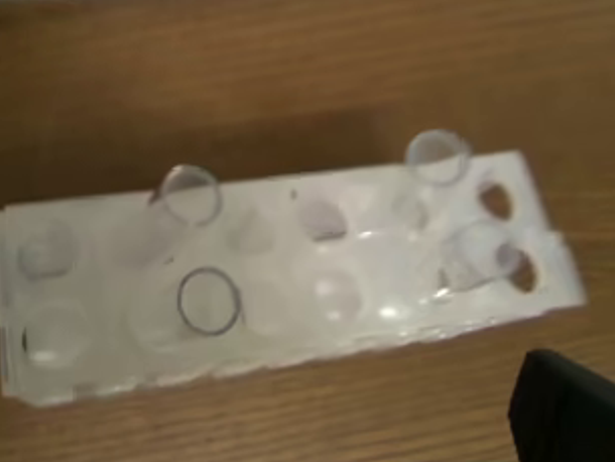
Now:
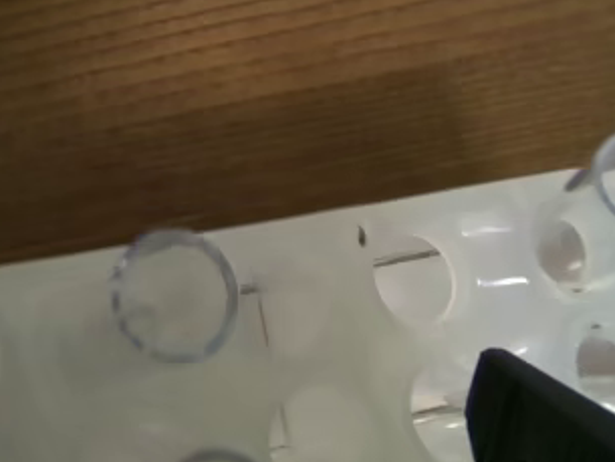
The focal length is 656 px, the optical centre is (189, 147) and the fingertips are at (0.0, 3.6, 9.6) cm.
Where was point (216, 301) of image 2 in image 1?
[210, 202]
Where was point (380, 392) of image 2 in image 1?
[298, 282]
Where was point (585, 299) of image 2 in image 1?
[422, 237]
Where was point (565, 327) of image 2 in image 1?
[409, 253]
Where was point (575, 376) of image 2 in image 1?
[412, 280]
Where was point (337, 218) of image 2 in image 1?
[280, 183]
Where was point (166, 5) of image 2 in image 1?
[174, 54]
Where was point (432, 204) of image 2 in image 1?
[336, 178]
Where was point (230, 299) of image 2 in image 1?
[217, 203]
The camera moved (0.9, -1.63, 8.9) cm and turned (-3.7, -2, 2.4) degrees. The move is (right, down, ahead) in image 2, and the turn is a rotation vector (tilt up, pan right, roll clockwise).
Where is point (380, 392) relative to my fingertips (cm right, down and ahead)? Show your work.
Same point in image 1: (298, 282)
Lens distortion: small
Corrected for the turn = (298, 282) rotated by (3.7, 2, -2.4) degrees = (325, 234)
Shift in y = 234 - 392 = -158 px
Pixels from centre = 234 - 147 = 87 px
Depth = (focal length * move down - pixels from centre * move ahead) / shift = (656 * (-1.63) - 87 * 8.9) / (-158) = (-1069.28 - 774.3) / (-158) = -1843.58 / (-158) = 11.7 cm
Right of the camera = (x - centre x) * depth / focal length = (380 - 189) * 11.7 / 656 = 3.4 cm
Down from the camera = (y - centre y) * depth / focal length = (392 - 147) * 11.7 / 656 = 4.4 cm
From the fingertips = (right, down, depth) - fingertips = (3.4, 4.4, 11.7) - (0.0, 3.6, 9.6) = (3.4, 0.8, 2.1) cm
Would the fingertips close on that exact spot? no
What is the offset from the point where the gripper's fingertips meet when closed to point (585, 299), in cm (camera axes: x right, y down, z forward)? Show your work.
Same point in image 1: (422, 237)
Lens distortion: small
Corrected for the turn = (422, 237) rotated by (3.7, 2, -2.4) degrees = (449, 185)
Shift in x = 449 - 585 = -136 px
Pixels from centre = 449 - 189 = 260 px
Depth = (focal length * move right - pixels from centre * move ahead) / shift = (656 * 0.9 - 260 * 8.9) / (-136) = (590.4 - 2314) / (-136) = -1723.6 / (-136) = 12.7 cm
Right of the camera = (x - centre x) * depth / focal length = (585 - 189) * 12.7 / 656 = 7.7 cm
Down from the camera = (y - centre y) * depth / focal length = (299 - 147) * 12.7 / 656 = 2.9 cm
From the fingertips = (right, down, depth) - fingertips = (7.7, 2.9, 12.7) - (0.0, 3.6, 9.6) = (7.7, -0.7, 3.1) cm
Would the fingertips close on that exact spot? no
